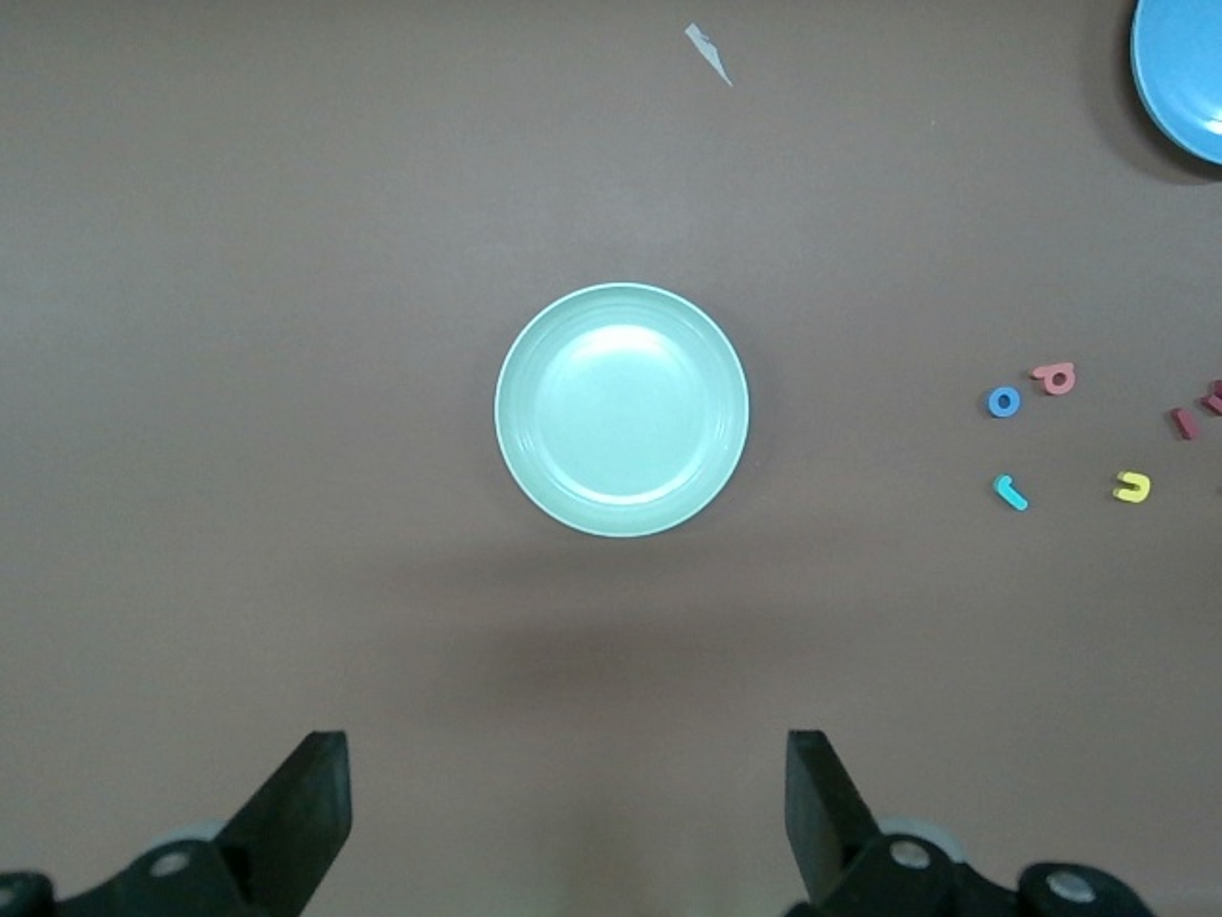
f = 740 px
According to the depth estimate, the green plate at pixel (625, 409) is 59.6 cm from the camera.
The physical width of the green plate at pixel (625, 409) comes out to 19.7 cm.
